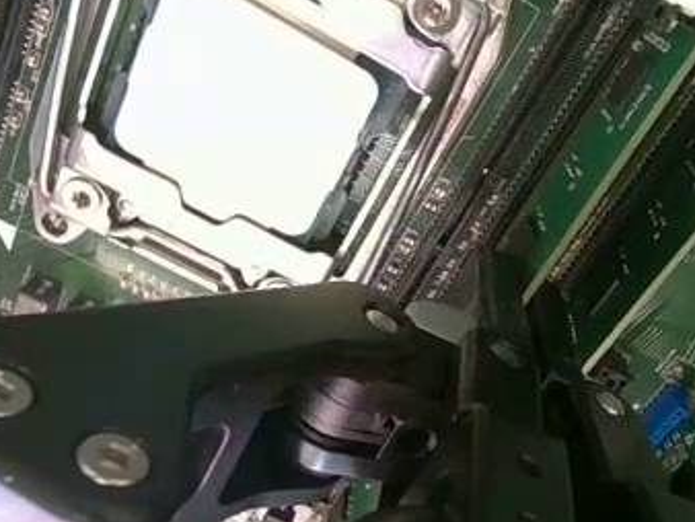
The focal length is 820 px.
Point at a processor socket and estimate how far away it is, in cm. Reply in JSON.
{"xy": [272, 70], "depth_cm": 15.2}
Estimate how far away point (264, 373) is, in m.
0.098
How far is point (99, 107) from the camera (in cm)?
16.0
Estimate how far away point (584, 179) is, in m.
0.153
